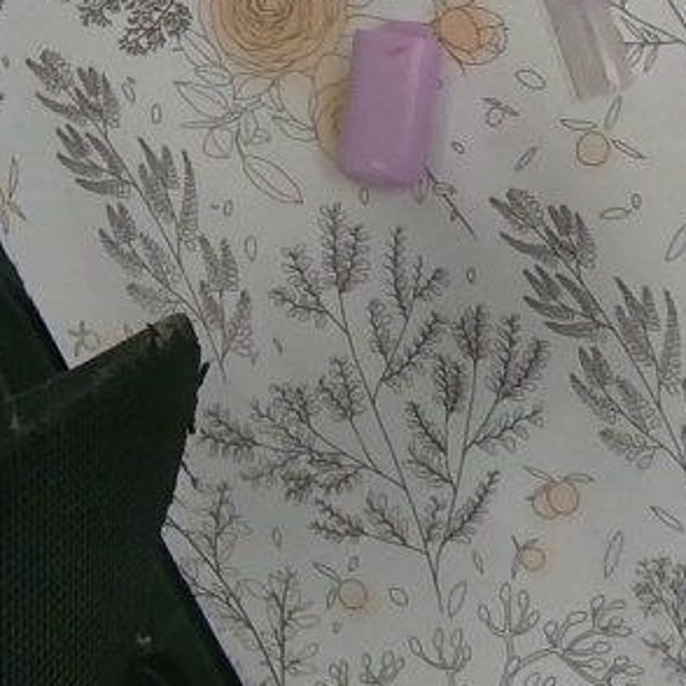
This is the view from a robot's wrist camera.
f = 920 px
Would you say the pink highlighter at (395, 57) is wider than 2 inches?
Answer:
nope
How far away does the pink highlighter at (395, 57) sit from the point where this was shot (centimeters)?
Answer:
About 23.8 centimeters.
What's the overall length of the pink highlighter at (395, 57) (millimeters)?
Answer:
Around 43 millimeters long.
